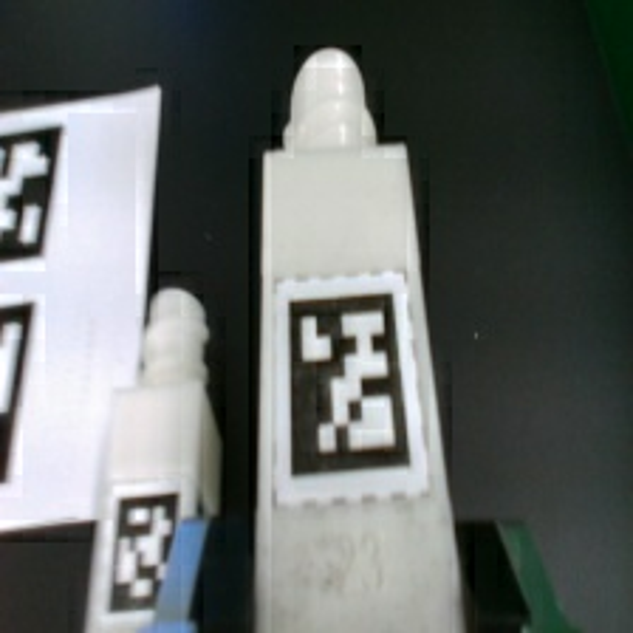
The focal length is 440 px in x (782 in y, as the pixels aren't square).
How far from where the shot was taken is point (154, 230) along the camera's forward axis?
0.691 ft

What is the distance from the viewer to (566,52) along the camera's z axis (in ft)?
0.78

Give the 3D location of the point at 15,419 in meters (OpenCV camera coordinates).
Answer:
(-0.125, 0.025, 0.182)

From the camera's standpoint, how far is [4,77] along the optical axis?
247 mm

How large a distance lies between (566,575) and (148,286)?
180 millimetres

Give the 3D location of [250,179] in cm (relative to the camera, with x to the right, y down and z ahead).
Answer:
(-3.5, -3.7, 21.9)

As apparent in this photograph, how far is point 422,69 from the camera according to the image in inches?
9.40

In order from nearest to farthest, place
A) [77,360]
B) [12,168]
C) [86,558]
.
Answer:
[86,558], [77,360], [12,168]

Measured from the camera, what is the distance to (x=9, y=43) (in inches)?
10.10

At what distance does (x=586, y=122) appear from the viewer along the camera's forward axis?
223mm

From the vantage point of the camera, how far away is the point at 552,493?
0.548 feet

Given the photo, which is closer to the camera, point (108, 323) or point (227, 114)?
point (108, 323)

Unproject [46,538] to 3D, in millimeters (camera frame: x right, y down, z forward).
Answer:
(-103, 48, 168)

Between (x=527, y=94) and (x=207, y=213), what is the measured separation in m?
0.17

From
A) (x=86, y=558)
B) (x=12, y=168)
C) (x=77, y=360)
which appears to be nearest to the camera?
(x=86, y=558)

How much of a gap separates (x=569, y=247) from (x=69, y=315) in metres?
0.22

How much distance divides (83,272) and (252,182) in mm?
80

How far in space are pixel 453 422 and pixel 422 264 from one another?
0.144 feet

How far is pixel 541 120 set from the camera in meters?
0.22

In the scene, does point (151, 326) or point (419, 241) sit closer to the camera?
point (151, 326)

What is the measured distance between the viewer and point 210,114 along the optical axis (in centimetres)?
23.4

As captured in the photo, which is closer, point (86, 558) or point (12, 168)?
point (86, 558)

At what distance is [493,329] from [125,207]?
0.563ft
